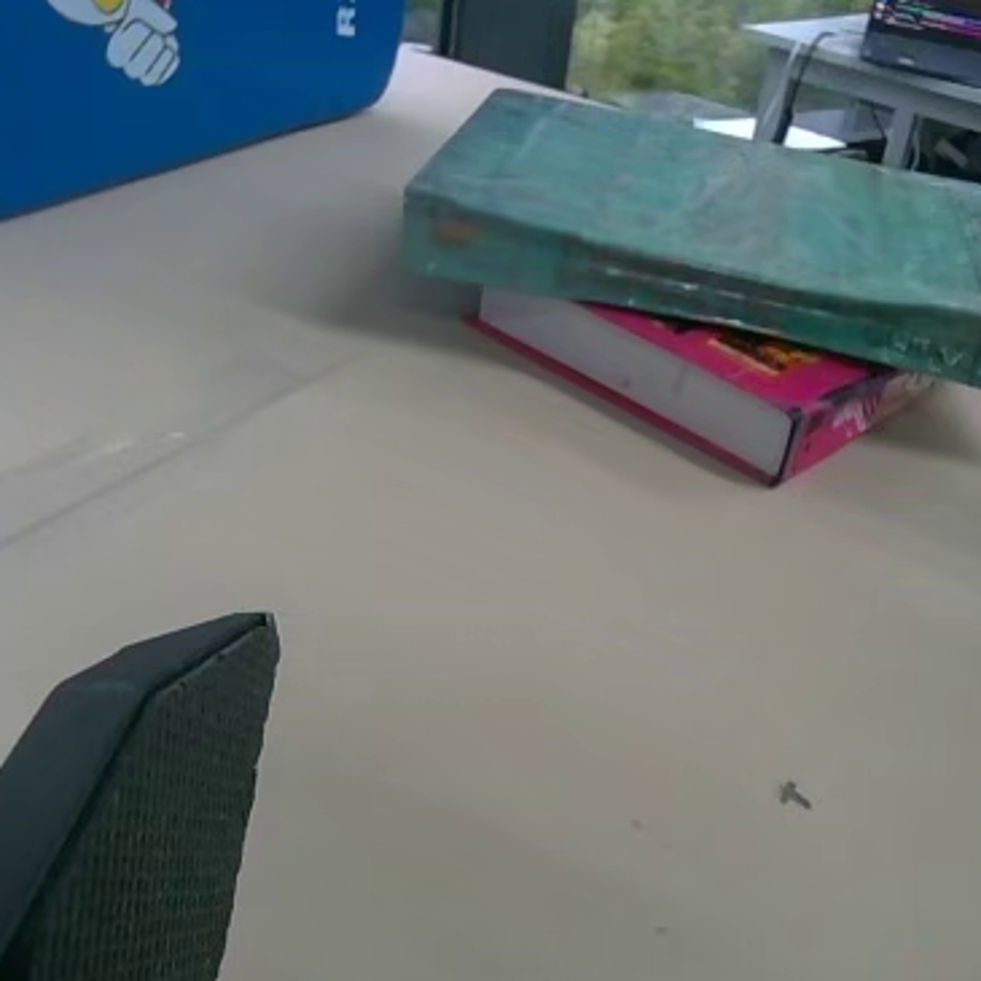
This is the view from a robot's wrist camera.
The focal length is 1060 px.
Judging by the image, how wide do you think the pink book at column 772, row 407 is (centimetres)? Tell me briefly.
Approximately 3.9 centimetres.
What's the z-distance of the teal book at column 552, row 197 from the camera (centimetres)? Tell me briefly.
37.6 centimetres from the camera.
I'd like to know the distance between the pink book at column 772, row 407 and the teal book at column 552, row 197. (Unit: centimetres) Tell me briefly.
About 11.7 centimetres apart.
Give the true size of the pink book at column 772, row 407 along its longest axis. (Unit: centimetres) Tell me briefly.
It's about 13.2 centimetres long.
